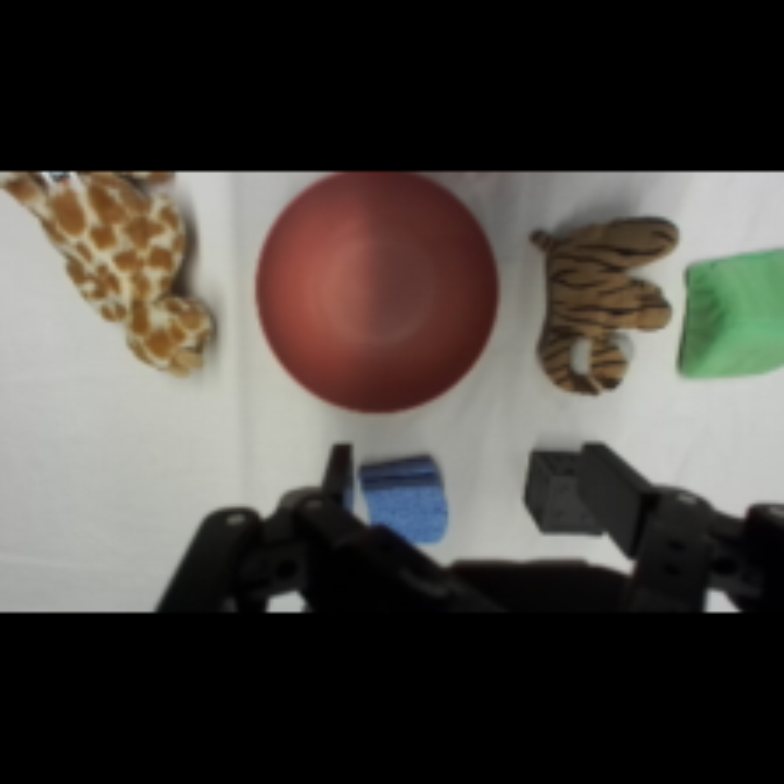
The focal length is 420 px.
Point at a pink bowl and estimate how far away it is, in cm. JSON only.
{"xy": [379, 292], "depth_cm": 36.4}
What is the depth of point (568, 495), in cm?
36.6
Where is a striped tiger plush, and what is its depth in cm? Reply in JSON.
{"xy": [593, 295], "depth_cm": 31.1}
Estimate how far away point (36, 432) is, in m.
0.414
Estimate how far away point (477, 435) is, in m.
0.405
